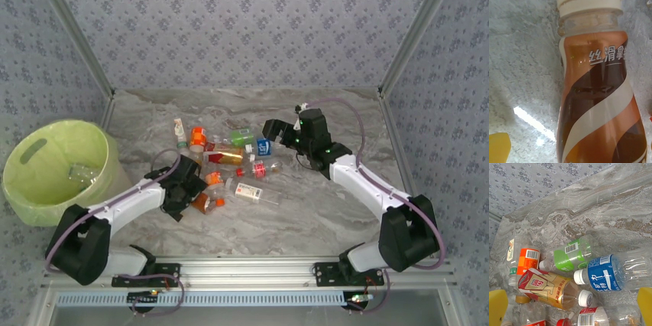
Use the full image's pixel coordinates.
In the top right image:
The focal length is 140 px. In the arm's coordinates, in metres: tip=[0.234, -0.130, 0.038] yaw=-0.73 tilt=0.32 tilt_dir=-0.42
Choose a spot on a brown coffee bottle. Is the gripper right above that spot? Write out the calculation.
Brown coffee bottle: at (600, 109)
Where the gripper would land: (580, 140)
Offset right in the picture: about 0.007 m
Offset up in the picture: about 0.029 m
Picture right, in the arm's axes = (cos(yaw), sin(yaw)) = (cos(-0.73), sin(-0.73)) = (0.745, -0.667)
Picture up, in the arm's axes = (-sin(yaw), cos(yaw)) = (0.667, 0.745)
Move = offset right * picture right + offset up * picture up = 0.007 * (0.745, -0.667) + 0.029 * (0.667, 0.745) = (0.025, 0.017) m
New position = tip + move = (0.234, -0.130) + (0.025, 0.017) = (0.259, -0.113) m
Distance to move = sqrt(0.025^2 + 0.017^2) = 0.030 m
Lined up (within 0.02 m)? 0.030 >= 0.02, so no
